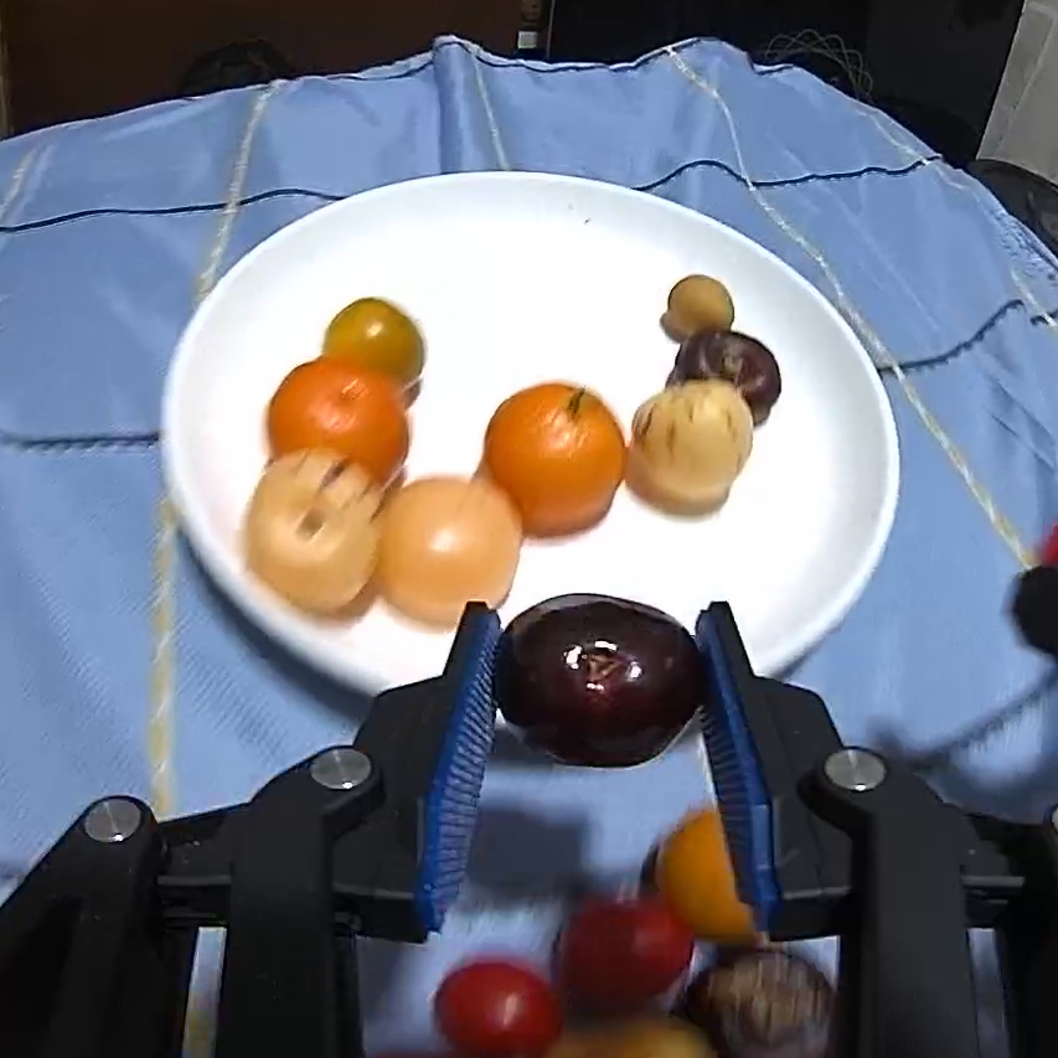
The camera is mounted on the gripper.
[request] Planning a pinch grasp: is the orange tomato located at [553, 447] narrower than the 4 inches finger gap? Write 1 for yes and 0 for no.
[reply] 1
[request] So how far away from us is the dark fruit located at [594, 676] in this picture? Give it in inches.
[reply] ~4.1 inches
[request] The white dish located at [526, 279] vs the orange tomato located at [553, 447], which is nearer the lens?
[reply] the orange tomato
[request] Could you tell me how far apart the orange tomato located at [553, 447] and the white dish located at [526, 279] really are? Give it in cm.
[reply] ~12.9 centimetres
